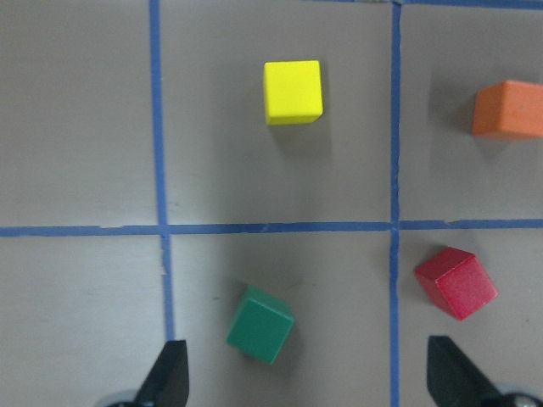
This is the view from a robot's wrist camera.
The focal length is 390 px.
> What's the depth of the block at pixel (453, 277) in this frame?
37.8 cm
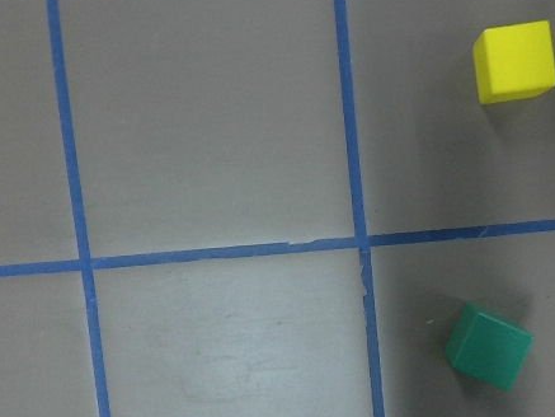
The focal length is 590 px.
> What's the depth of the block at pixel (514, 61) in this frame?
43.9 cm
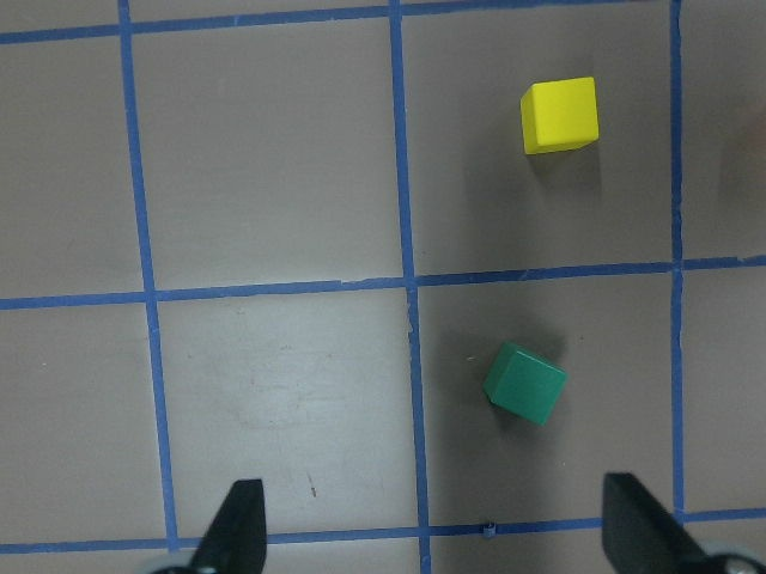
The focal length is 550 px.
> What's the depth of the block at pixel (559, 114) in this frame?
44.1 cm
